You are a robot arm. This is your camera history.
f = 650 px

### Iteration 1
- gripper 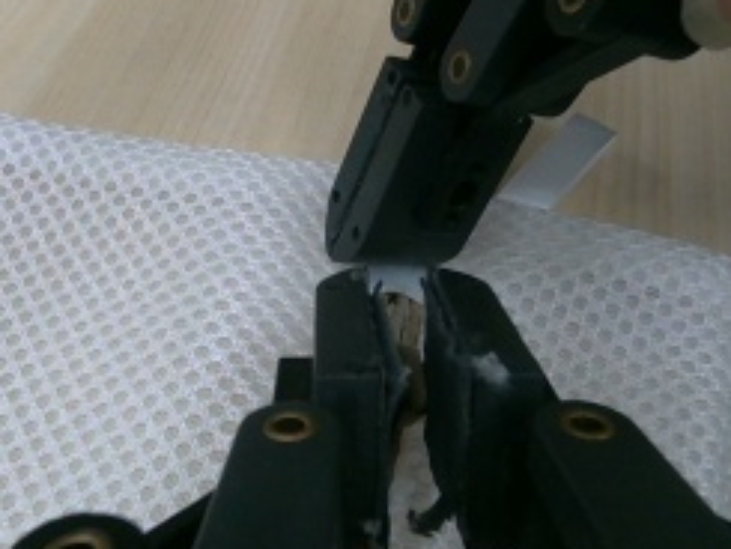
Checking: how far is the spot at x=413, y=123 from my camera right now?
Roughly 10.4 cm.
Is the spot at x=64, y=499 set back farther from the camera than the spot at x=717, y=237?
No.
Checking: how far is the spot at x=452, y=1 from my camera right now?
Roughly 10.5 cm.
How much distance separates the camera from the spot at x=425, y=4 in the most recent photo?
Roughly 10.5 cm.

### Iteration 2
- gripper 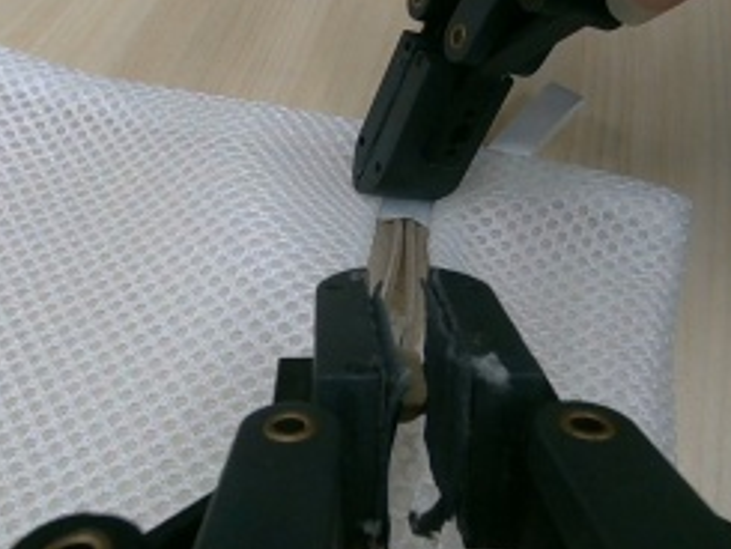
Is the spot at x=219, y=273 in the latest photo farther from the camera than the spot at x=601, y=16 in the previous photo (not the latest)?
Yes.
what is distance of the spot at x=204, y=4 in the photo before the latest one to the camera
Roughly 18.1 cm.
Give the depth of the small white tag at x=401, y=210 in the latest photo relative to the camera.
Roughly 16.8 cm.
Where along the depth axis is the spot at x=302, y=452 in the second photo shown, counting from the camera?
Roughly 6.6 cm.
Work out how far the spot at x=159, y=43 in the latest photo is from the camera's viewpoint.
Roughly 20.4 cm.
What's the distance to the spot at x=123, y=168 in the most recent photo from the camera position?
Roughly 17.2 cm.
